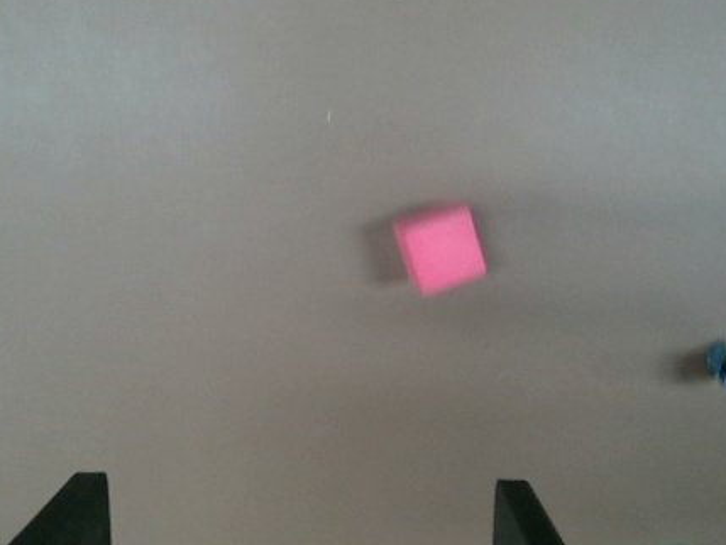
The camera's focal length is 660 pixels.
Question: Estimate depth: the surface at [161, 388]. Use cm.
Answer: 62.3 centimeters

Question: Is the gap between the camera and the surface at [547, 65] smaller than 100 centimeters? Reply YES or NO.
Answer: YES

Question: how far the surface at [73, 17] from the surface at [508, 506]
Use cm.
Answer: 56.1 centimeters

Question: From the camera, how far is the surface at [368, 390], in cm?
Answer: 64.8 centimeters

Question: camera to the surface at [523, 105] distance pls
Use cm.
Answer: 61.1 centimeters

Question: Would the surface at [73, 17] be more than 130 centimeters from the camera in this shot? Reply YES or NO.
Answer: NO

